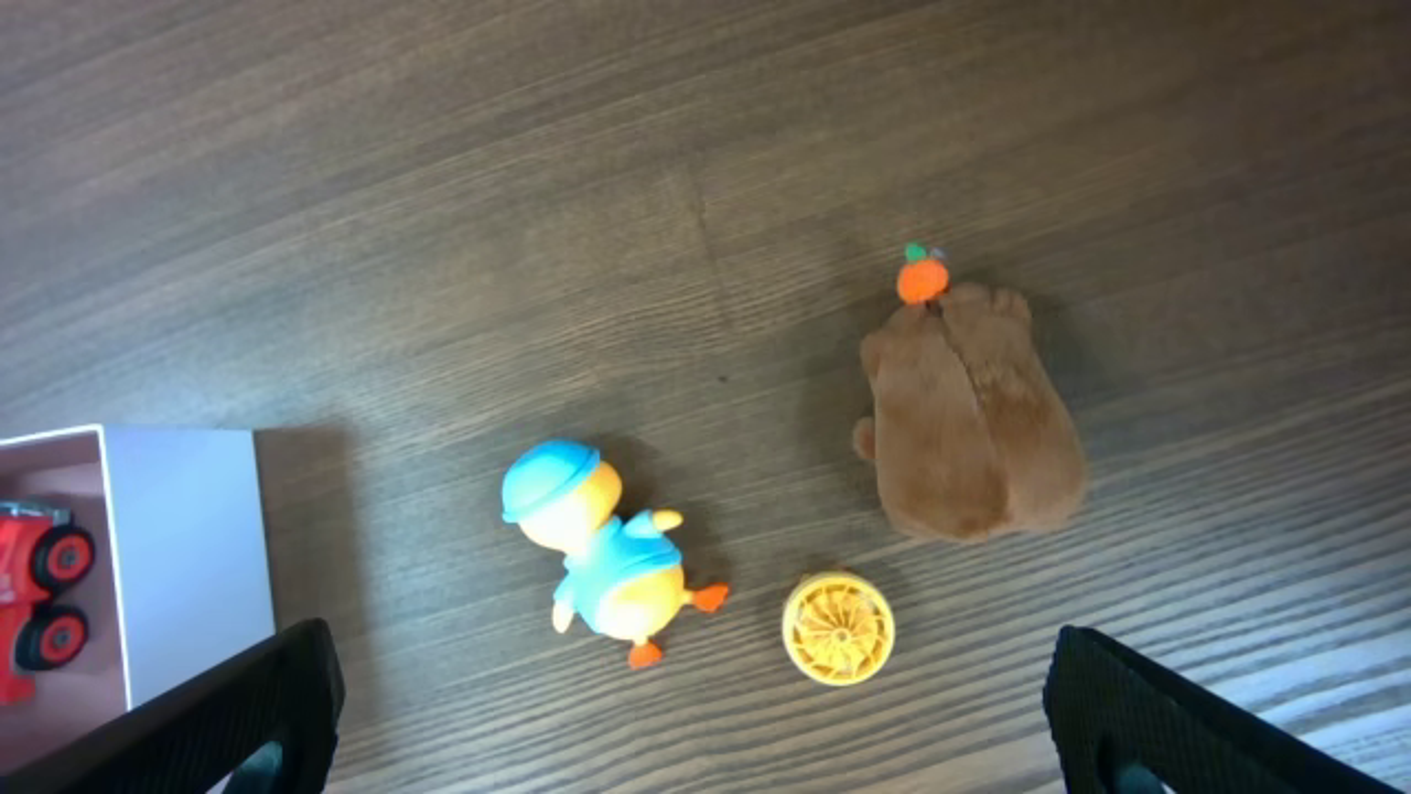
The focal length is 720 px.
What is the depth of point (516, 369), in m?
0.379
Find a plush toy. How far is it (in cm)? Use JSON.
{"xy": [966, 437], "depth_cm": 27.3}
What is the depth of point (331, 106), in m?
0.402
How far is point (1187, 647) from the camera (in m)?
0.337
